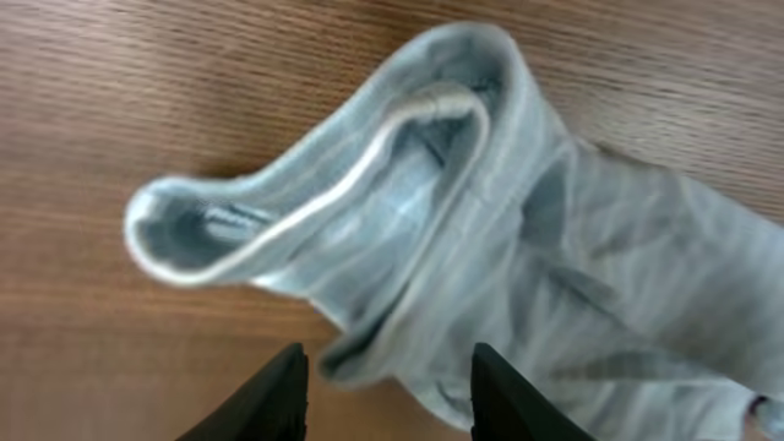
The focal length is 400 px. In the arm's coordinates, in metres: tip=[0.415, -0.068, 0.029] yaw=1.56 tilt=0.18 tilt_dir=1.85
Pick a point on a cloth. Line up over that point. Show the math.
Cloth: pixel (401, 240)
Where the gripper would land: (371, 285)
Error right in the image: about 0.010 m
Error up in the image: about 0.015 m
Image right, in the arm's axes = (cos(yaw), sin(yaw)) = (cos(1.56), sin(1.56)) = (0.011, 1.000)
Image up, in the arm's axes = (-sin(yaw), cos(yaw)) = (-1.000, 0.011)
Move = error right * image right + error up * image up = 0.010 * (0.011, 1.000) + 0.015 * (-1.000, 0.011) = (-0.015, 0.010) m
New position = tip + move = (0.415, -0.068) + (-0.015, 0.010) = (0.400, -0.058) m
Distance to move = sqrt((-0.015)^2 + 0.010^2) = 0.018 m
Lined up already (within 0.02 m)? 0.018 < 0.02, so yes
